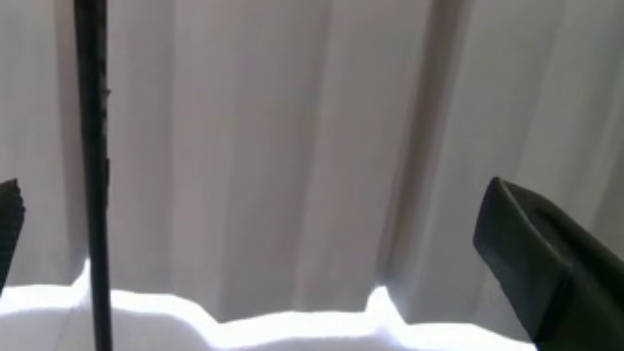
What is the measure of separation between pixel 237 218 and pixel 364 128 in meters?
0.280

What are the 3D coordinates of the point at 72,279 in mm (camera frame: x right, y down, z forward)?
(-493, 216, 1169)

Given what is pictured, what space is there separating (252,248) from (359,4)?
47.3 cm

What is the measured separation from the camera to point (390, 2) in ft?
3.328

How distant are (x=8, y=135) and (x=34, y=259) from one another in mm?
269

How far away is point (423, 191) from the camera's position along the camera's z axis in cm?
116.6

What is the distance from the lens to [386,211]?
46.46 inches

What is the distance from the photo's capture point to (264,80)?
103.4cm

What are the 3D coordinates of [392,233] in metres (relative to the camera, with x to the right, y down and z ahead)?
(0.151, 0.116, 1.216)

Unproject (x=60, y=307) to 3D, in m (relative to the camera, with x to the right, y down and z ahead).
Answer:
(-0.508, 0.267, 1.135)

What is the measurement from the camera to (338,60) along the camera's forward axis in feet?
3.419

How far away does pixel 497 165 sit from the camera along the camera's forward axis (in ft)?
3.737

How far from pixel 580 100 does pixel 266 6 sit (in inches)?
21.28

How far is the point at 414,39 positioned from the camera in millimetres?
1043

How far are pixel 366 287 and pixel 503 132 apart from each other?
388 mm

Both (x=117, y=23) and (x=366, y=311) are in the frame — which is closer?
(x=117, y=23)

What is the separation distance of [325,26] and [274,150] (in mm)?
228

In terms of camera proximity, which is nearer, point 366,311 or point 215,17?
point 215,17

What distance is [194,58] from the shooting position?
1.015 meters

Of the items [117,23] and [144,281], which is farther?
[144,281]

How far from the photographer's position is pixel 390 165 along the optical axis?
1.133 m
